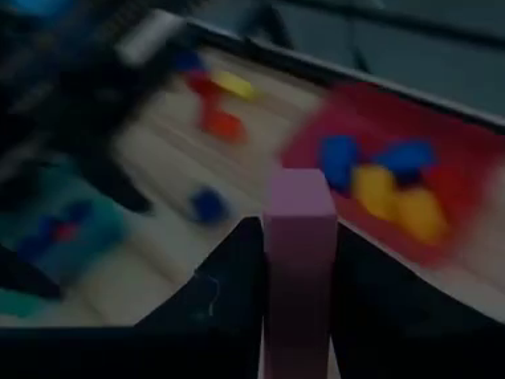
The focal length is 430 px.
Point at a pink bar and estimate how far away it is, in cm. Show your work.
Location: (298, 216)
Edge pixels: (269, 284), (329, 284)
Span in pixels = 329 - 269 = 60 px
True span ~ 1.2 cm
Depth = focal length * true span / span in pixels = 430 * 1.2 / 60 = 8.6 cm
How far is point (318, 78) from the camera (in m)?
0.572
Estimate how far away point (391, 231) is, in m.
0.371
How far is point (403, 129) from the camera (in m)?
0.459
